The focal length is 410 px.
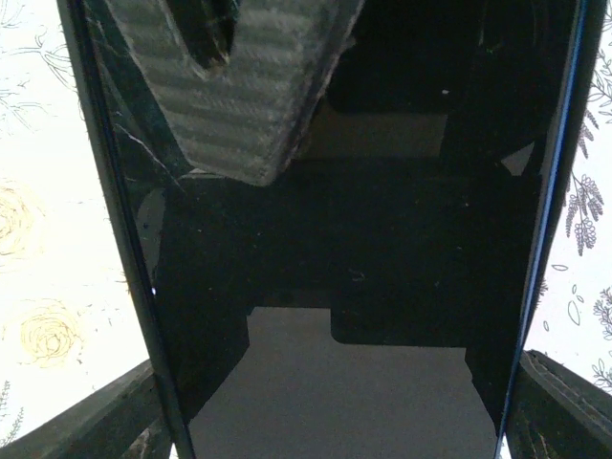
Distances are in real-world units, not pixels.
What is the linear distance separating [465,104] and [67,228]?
137 mm

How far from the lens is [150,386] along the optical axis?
0.278 feet

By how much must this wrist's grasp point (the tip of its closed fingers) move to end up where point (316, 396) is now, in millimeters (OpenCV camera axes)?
(-6, 2, -6)

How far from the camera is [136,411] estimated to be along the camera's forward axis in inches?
3.12

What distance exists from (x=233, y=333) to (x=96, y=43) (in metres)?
0.06

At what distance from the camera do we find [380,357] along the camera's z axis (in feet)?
0.28

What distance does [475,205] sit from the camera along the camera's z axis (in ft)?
0.24

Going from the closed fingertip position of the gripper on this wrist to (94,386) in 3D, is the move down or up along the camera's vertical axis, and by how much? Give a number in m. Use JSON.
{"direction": "down", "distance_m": 0.021}

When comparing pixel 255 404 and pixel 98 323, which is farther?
pixel 98 323

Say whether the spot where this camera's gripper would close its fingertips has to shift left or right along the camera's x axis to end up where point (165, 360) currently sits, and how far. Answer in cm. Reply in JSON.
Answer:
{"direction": "left", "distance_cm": 3.8}

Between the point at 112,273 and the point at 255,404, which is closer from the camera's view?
the point at 255,404

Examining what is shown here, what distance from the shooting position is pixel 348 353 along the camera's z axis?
0.09 metres

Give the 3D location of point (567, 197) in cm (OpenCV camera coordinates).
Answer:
(11.1, -1.4, 16.6)

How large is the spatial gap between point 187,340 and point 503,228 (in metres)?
0.07

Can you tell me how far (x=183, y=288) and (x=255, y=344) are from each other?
1.9 centimetres

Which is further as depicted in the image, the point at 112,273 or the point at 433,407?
the point at 112,273

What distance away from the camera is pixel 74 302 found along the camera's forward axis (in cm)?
14.8

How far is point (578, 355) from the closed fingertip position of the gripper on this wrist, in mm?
132

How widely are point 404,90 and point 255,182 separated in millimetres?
32

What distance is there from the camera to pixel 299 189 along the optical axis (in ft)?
0.25

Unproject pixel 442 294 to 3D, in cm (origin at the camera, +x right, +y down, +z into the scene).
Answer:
(2.7, 1.3, 8.0)

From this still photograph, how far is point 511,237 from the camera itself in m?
0.08

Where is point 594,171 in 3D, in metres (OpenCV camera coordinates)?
(0.124, -0.025, 0.167)

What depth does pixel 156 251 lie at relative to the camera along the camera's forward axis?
0.266 feet

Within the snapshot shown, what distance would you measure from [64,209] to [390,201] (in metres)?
0.12
